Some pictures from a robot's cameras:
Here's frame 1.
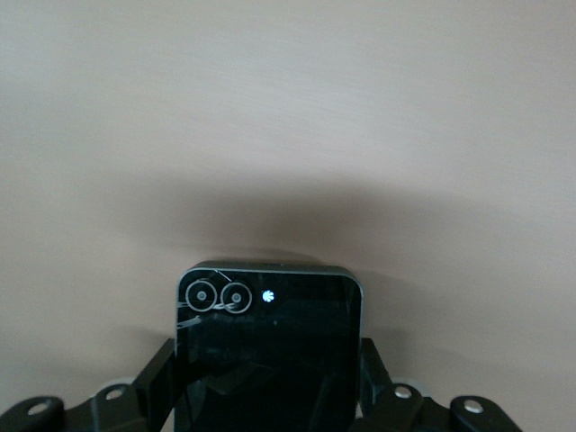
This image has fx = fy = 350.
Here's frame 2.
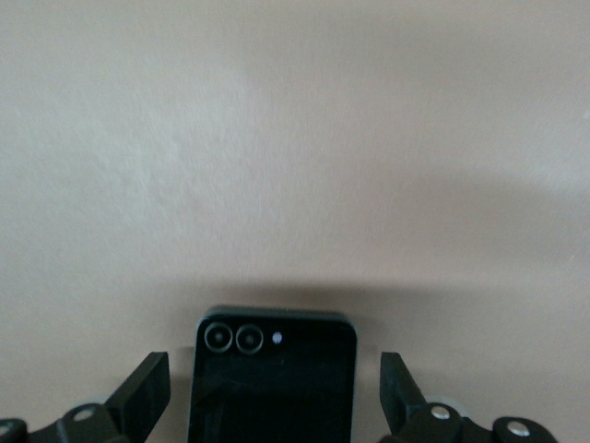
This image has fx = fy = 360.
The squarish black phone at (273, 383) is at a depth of 0.148 meters.
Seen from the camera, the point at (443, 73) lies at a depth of 0.179 meters.
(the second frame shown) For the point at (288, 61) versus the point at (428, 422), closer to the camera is the point at (428, 422).
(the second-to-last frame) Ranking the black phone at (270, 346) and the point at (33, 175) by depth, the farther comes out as the point at (33, 175).
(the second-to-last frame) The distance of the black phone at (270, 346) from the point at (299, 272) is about 0.030 meters.
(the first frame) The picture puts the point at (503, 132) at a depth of 0.140 meters.
